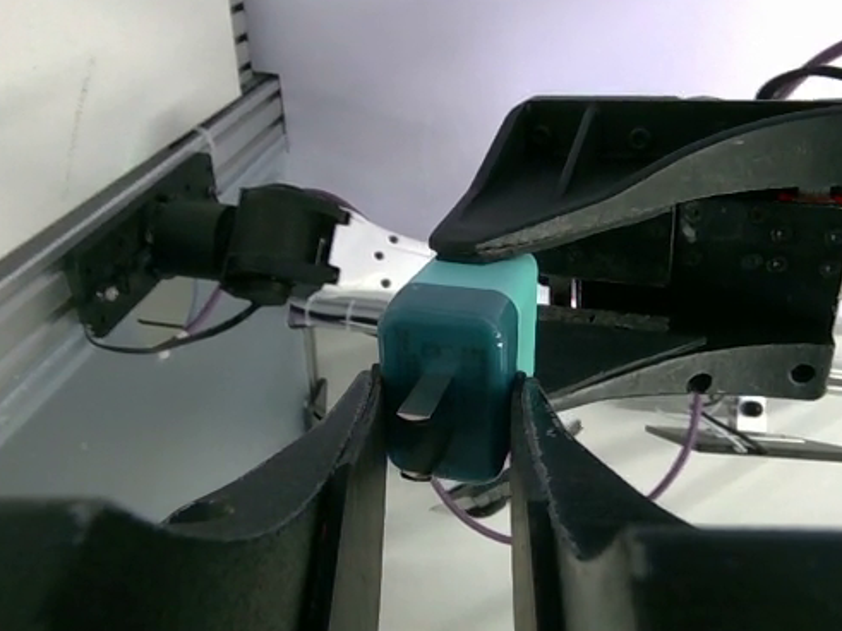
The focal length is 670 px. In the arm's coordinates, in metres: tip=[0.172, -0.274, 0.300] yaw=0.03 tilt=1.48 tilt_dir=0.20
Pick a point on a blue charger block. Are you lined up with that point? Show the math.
Blue charger block: pixel (457, 330)
Going straight down, the gripper lands: left of the picture
Error right in the picture ≈ -0.006 m, ignoring height (the point only appears right of the landing spot because of the viewpoint)
Error up in the picture ≈ 0.023 m
Picture right, in the arm's axes = (cos(yaw), sin(yaw)) = (cos(0.03), sin(0.03)) = (1.000, 0.030)
Picture up, in the arm's axes = (-sin(yaw), cos(yaw)) = (-0.030, 1.000)
Move = error right × picture right + error up × picture up = -0.006 × (1.000, 0.030) + 0.023 × (-0.030, 1.000) = (-0.007, 0.023) m
New position = tip + move = (0.172, -0.274) + (-0.007, 0.023) = (0.165, -0.251) m
Distance to move = √((-0.007)² + 0.023²) = 0.024 m
Lined up (within 0.02 m)? 0.024 ≥ 0.02, so no
